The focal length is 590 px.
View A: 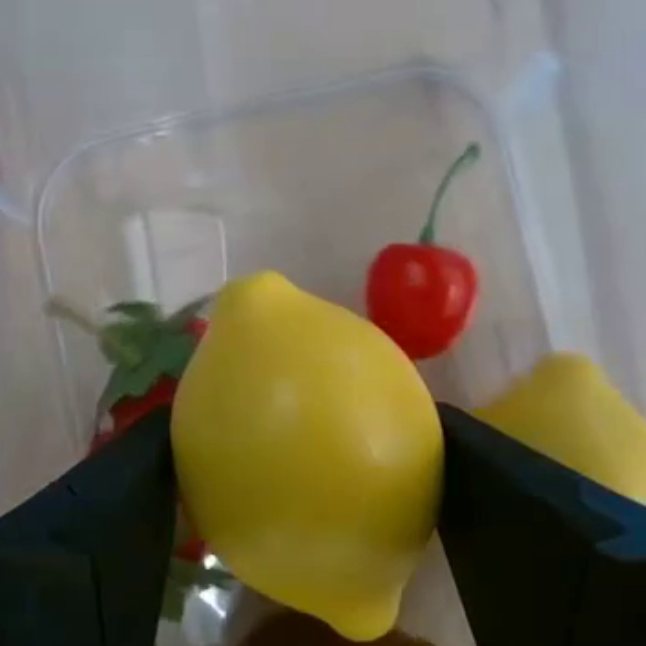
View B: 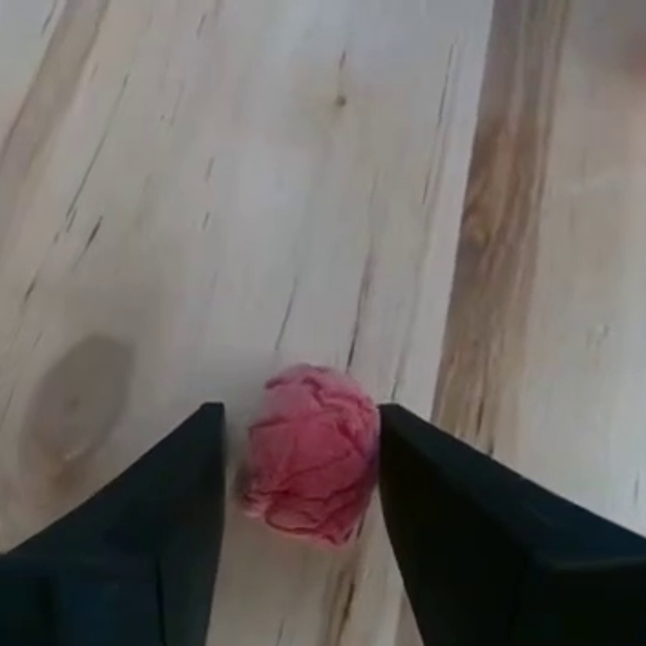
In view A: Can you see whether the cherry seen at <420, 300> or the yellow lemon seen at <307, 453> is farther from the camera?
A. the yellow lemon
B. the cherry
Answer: B
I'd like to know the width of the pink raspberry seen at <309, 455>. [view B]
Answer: 0.020 m
